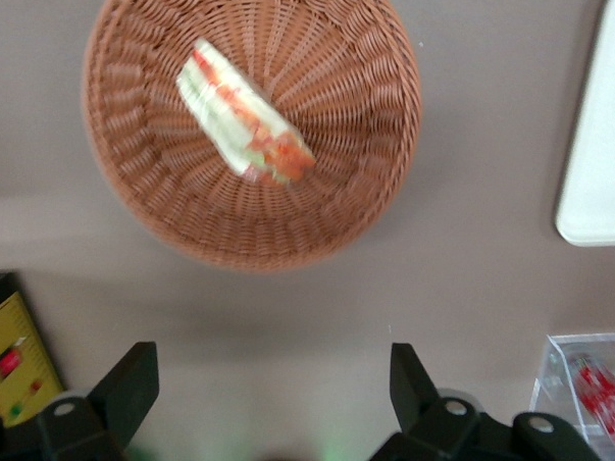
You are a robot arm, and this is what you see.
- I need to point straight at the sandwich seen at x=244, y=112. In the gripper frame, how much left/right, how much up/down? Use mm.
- The alignment correction needed for the sandwich seen at x=244, y=112 in the end effector's frame is 33 mm to the left and 110 mm up.
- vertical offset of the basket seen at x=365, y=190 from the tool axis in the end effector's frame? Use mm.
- For the arm to point straight at the basket seen at x=365, y=190, its up/down shift in gripper coordinates is 45 mm up.
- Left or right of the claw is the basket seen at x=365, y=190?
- In this image, the basket seen at x=365, y=190 sits on the gripper's right.
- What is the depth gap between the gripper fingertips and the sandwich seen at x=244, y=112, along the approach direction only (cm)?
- Projected onto the approach axis, the distance from the fingertips to the sandwich seen at x=244, y=112 comes to 14.8 cm.
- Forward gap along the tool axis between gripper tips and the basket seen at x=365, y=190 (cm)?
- The fingertips would come level with the basket seen at x=365, y=190 after a forward move of 23.3 cm.
